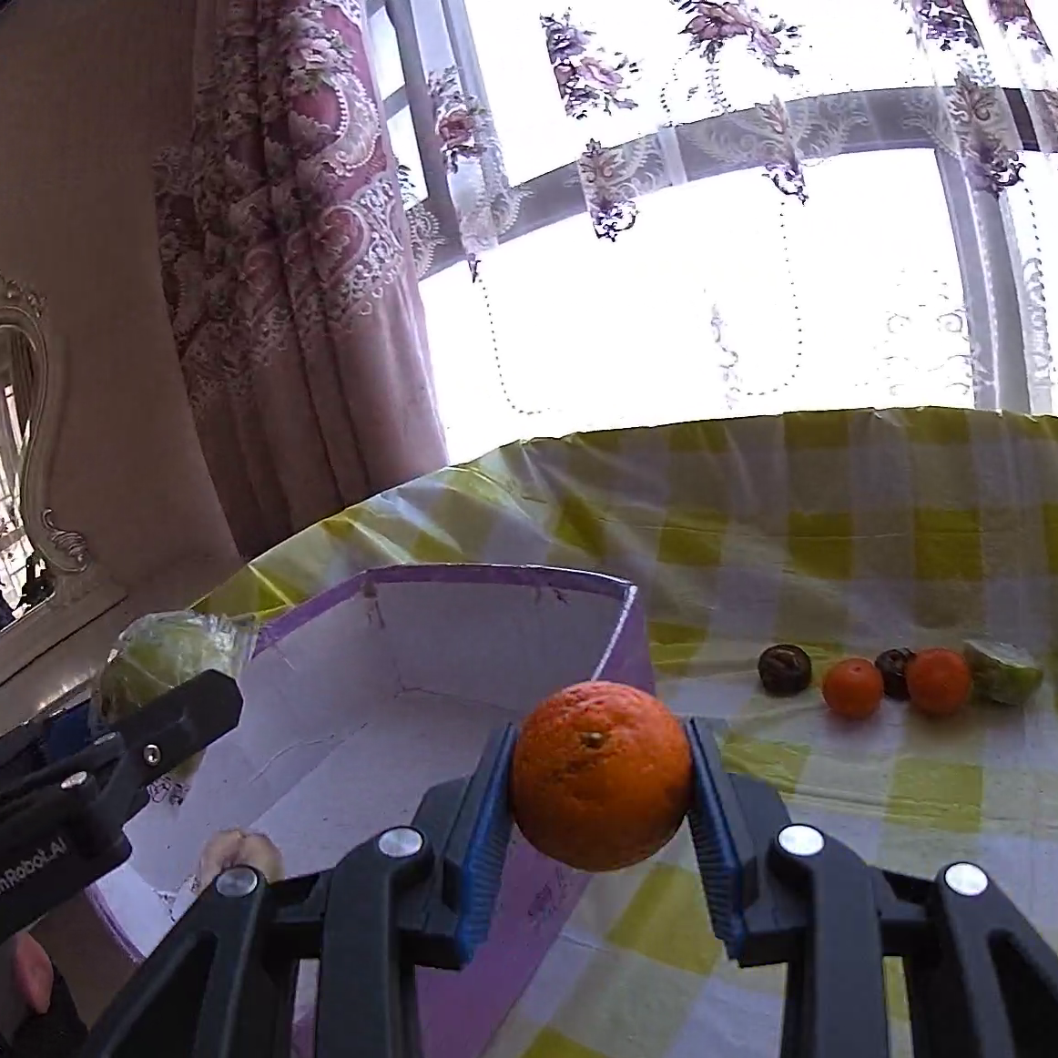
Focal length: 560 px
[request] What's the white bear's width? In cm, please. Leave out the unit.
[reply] no white bear visible
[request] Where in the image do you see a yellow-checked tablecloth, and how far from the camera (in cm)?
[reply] (971, 820), 24.5 cm
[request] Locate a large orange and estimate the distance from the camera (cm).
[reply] (602, 775), 9.5 cm
